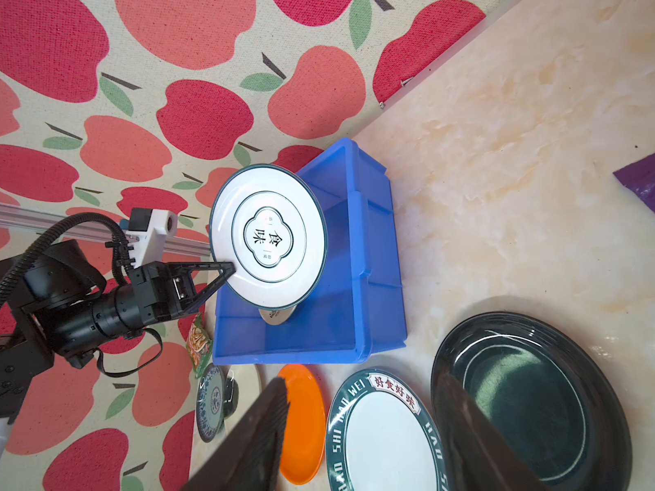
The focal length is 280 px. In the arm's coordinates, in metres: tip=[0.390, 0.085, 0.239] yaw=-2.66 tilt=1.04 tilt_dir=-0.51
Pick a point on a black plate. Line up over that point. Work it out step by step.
Black plate: pixel (543, 394)
Going straight down, the gripper lands at: (525, 358)
Error right in the picture ≈ 0.008 m
Error up in the picture ≈ -0.027 m
Picture right, in the arm's axes = (cos(yaw), sin(yaw)) = (cos(-2.66), sin(-2.66)) = (-0.886, -0.463)
Picture up, in the arm's axes = (-sin(yaw), cos(yaw)) = (0.463, -0.886)
Move = error right × picture right + error up × picture up = 0.008 × (-0.886, -0.463) + (-0.027) × (0.463, -0.886) = (-0.020, 0.020) m
Target = tip + move = (0.390, 0.085) + (-0.020, 0.020) = (0.370, 0.105) m
Distance to move = √((-0.020)² + 0.020²) = 0.028 m
Lined up before the move (within 0.02 m)? 0.028 ≥ 0.02, so no
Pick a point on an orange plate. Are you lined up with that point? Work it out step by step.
Orange plate: pixel (306, 425)
Going straight down, the gripper lands at: (525, 358)
Error right in the picture ≈ -0.319 m
Error up in the picture ≈ -0.099 m
Picture right, in the arm's axes = (cos(yaw), sin(yaw)) = (cos(-2.66), sin(-2.66)) = (-0.886, -0.463)
Picture up, in the arm's axes = (-sin(yaw), cos(yaw)) = (0.463, -0.886)
Move = error right × picture right + error up × picture up = -0.319 × (-0.886, -0.463) + (-0.099) × (0.463, -0.886) = (0.237, 0.235) m
Target = tip + move = (0.390, 0.085) + (0.237, 0.235) = (0.627, 0.320) m
Distance to move = √(0.237² + 0.235²) = 0.334 m
Lined up (within 0.02 m)? 0.334 ≥ 0.02, so no
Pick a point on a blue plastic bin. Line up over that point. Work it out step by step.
Blue plastic bin: pixel (369, 316)
Going straight down, the gripper lands at: (525, 358)
Error right in the picture ≈ -0.113 m
Error up in the picture ≈ 0.036 m
Picture right, in the arm's axes = (cos(yaw), sin(yaw)) = (cos(-2.66), sin(-2.66)) = (-0.886, -0.463)
Picture up, in the arm's axes = (-sin(yaw), cos(yaw)) = (0.463, -0.886)
Move = error right × picture right + error up × picture up = -0.113 × (-0.886, -0.463) + 0.036 × (0.463, -0.886) = (0.117, 0.020) m
Target = tip + move = (0.390, 0.085) + (0.117, 0.020) = (0.507, 0.105) m
Distance to move = √(0.117² + 0.020²) = 0.119 m
Lined up before the move (within 0.02 m)? 0.119 ≥ 0.02, so no
